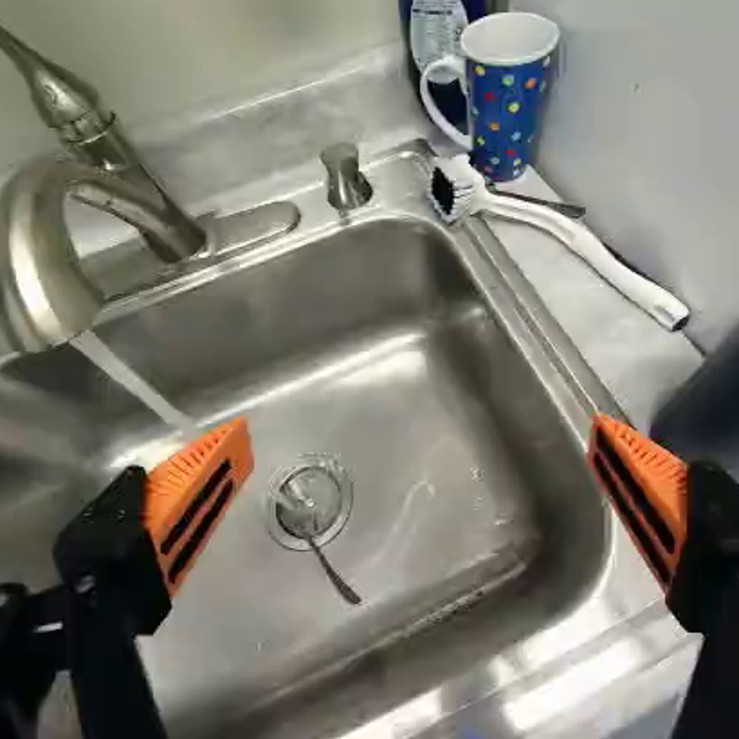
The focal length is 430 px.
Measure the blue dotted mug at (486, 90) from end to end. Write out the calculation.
True size ≈ 12.3 cm
Opposite edges: (423, 76), (540, 103)
Size in the image = √((540 − 423)² + (103 − 76)²) = 120 px
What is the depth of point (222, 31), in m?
0.428
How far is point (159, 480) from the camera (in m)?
0.135
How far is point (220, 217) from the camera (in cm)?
50.2
